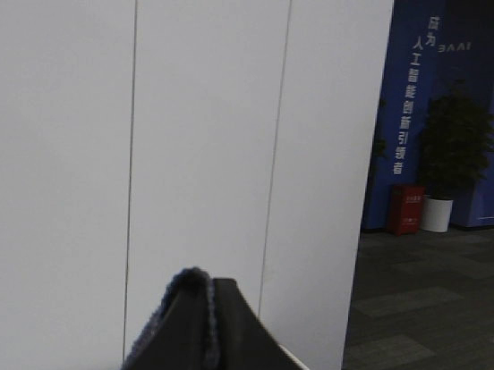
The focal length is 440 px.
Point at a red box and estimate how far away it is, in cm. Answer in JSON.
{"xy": [406, 210], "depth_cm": 483.2}
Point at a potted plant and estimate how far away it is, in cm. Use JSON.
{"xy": [454, 144], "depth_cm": 492.9}
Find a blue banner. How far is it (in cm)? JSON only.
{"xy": [422, 99], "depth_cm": 490.2}
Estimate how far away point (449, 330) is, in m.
2.862
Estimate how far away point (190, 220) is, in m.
1.110
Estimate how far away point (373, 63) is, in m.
1.269
